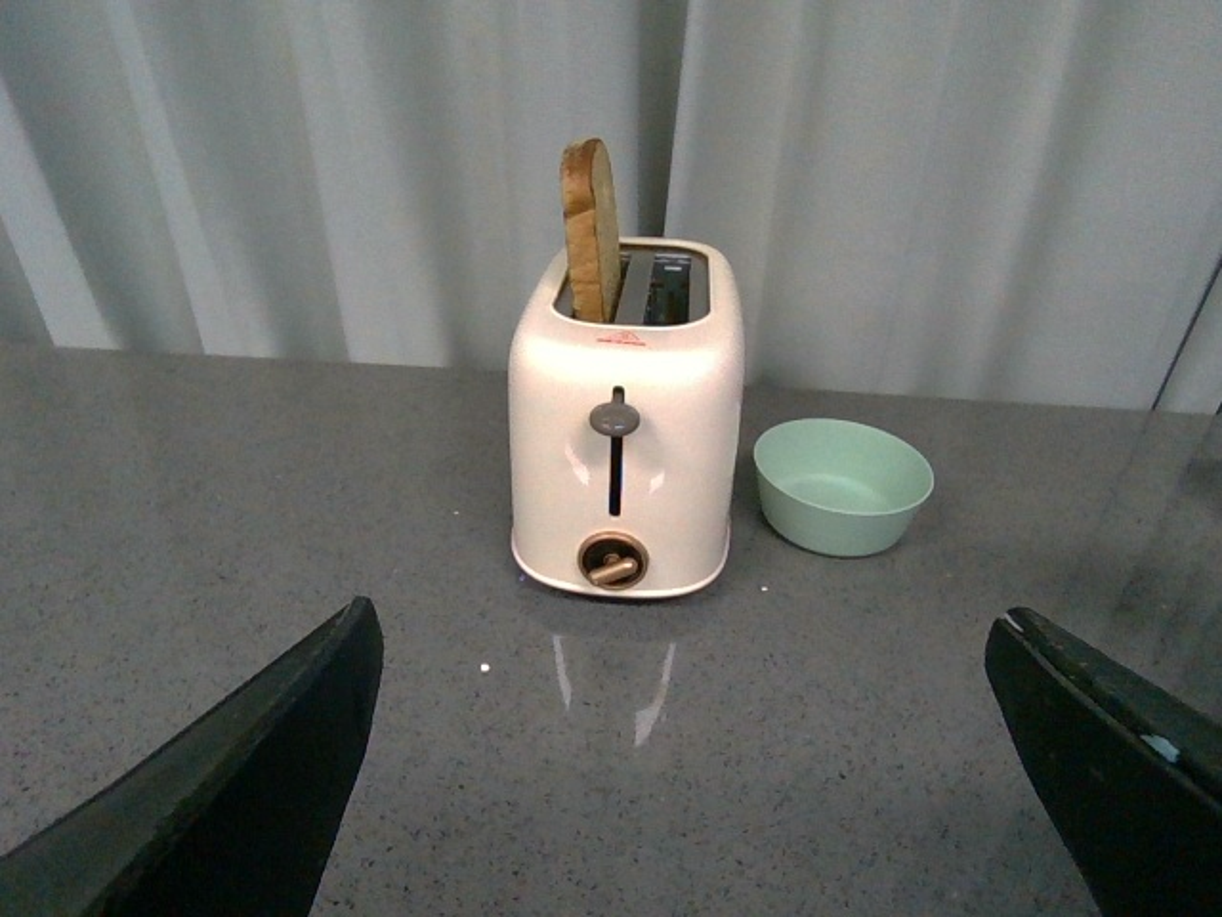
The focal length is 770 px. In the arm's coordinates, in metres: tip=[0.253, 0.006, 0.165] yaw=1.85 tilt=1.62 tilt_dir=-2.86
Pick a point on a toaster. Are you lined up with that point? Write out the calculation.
Toaster: pixel (625, 409)
Where the gripper would land if it went straight down: below the picture
Error right in the picture ≈ 0.001 m
Error up in the picture ≈ 0.253 m
Picture right, in the arm's axes = (cos(yaw), sin(yaw)) = (cos(1.85), sin(1.85)) = (-0.276, 0.961)
Picture up, in the arm's axes = (-sin(yaw), cos(yaw)) = (-0.961, -0.276)
Move = error right × picture right + error up × picture up = 0.001 × (-0.276, 0.961) + 0.253 × (-0.961, -0.276) = (-0.243, -0.069) m
New position = tip + move = (0.253, 0.006) + (-0.243, -0.069) = (0.010, -0.063) m
Distance to move = √((-0.243)² + (-0.069)²) = 0.253 m
Lined up (within 0.02 m)? 0.253 ≥ 0.02, so no
